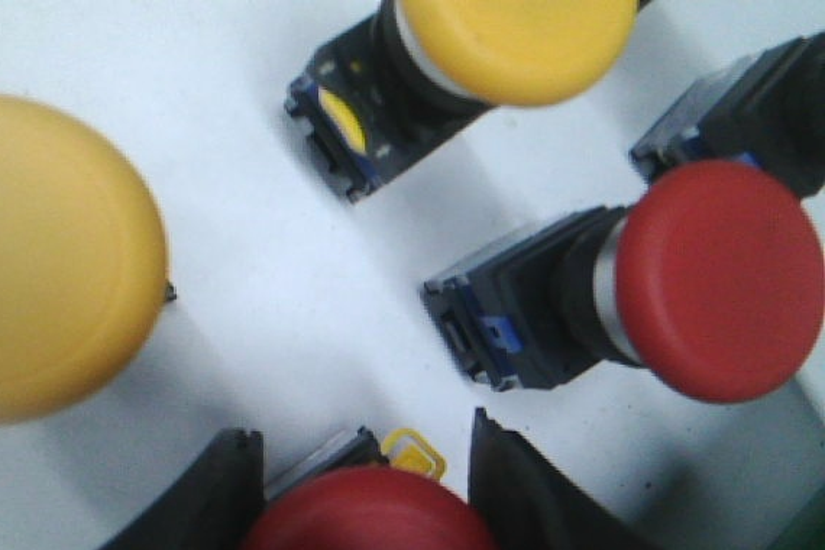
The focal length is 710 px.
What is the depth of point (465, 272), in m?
0.153
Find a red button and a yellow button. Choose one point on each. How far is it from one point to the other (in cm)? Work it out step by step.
Red button: pixel (720, 274), depth ~ 10.9 cm
Yellow button: pixel (32, 242), depth ~ 7.9 cm
Offset in the image plane ~ 9.1 cm
Depth offset = 10.9 - 7.9 = 3.0 cm
Distance = sqrt(offset in the image plane**2 + depth offset**2) = sqrt(9.1**2 + 3.0**2) = 9.6 cm
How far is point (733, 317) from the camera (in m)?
0.109
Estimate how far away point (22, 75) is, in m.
0.151
